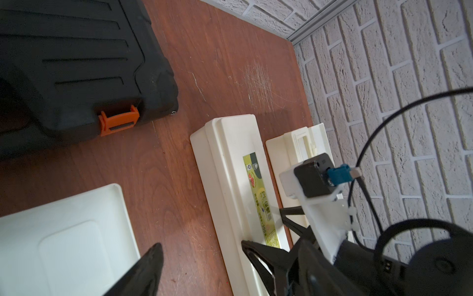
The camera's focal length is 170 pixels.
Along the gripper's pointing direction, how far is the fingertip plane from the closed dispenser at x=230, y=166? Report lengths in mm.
131 mm along the approach axis.
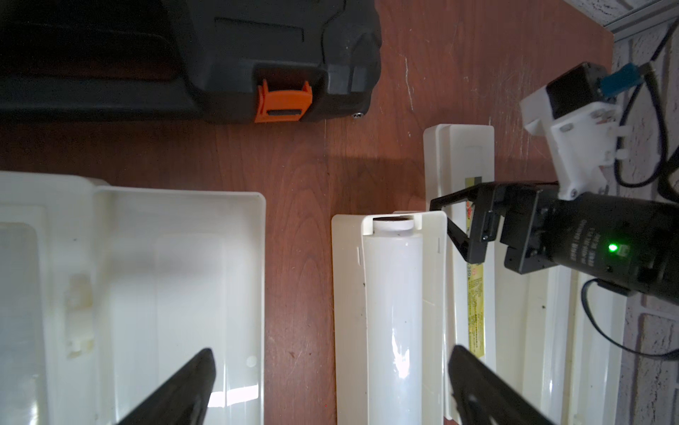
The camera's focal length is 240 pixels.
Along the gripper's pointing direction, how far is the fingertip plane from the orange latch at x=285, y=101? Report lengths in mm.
107 mm along the approach axis.
